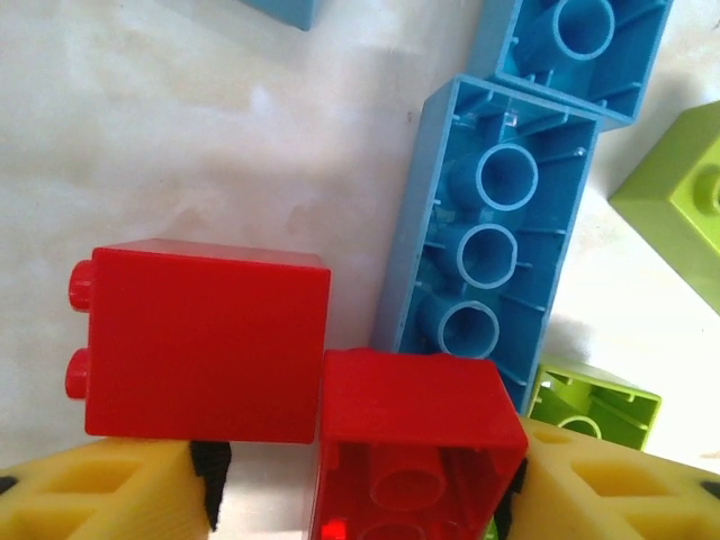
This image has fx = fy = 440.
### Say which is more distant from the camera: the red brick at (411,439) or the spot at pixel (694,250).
the spot at pixel (694,250)

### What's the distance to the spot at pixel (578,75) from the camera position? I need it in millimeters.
97 mm

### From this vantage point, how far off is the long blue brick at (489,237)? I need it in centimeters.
9.4 cm

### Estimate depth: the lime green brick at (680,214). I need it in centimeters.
9.8 cm

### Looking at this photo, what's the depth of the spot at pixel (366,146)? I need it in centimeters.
10.4 cm

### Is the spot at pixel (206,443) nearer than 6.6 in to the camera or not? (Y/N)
Y

